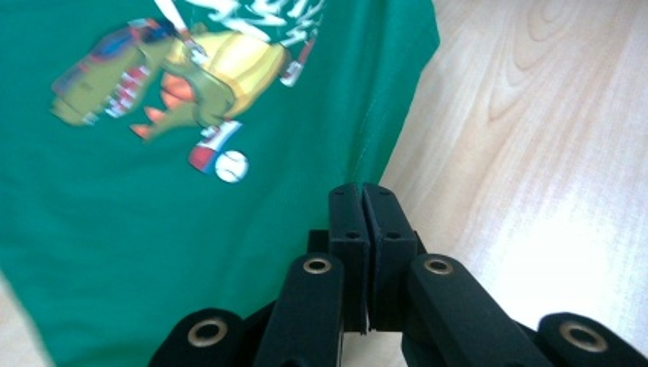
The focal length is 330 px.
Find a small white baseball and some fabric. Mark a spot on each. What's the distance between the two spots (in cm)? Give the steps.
Small white baseball: pixel (230, 164), depth ≈ 18.8 cm
Fabric: pixel (185, 133), depth ≈ 20.2 cm
Offset in the image plane ≈ 3.7 cm
Depth offset = 20.2 − 18.8 = 1.4 cm
Total distance = √(offset in the image plane² + depth offset²) = √(3.7² + 1.4²) = 4.0 cm
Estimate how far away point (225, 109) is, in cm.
20.8
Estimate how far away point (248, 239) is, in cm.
16.3
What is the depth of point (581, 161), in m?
0.164
